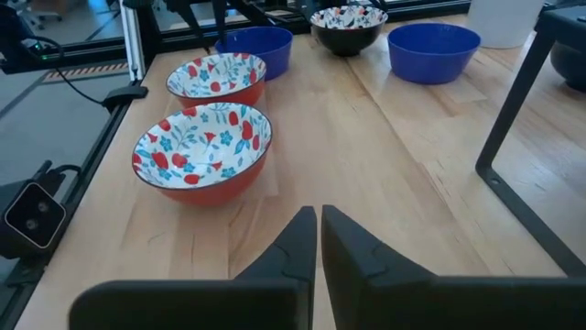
Input: which one closer to camera, the point at (x=448, y=225) or the point at (x=367, y=259)? Use a full sentence.
Output: Comparing the point at (x=448, y=225) and the point at (x=367, y=259), the smaller distance from the camera belongs to the point at (x=367, y=259).
Input: which one closer to camera, the point at (x=64, y=307) or the point at (x=478, y=293)? Use a full sentence.
Output: Comparing the point at (x=64, y=307) and the point at (x=478, y=293), the smaller distance from the camera belongs to the point at (x=478, y=293).
Input: which one closer to camera, the point at (x=445, y=148) or the point at (x=482, y=197)? Use a full sentence.
Output: Comparing the point at (x=445, y=148) and the point at (x=482, y=197), the smaller distance from the camera belongs to the point at (x=482, y=197).
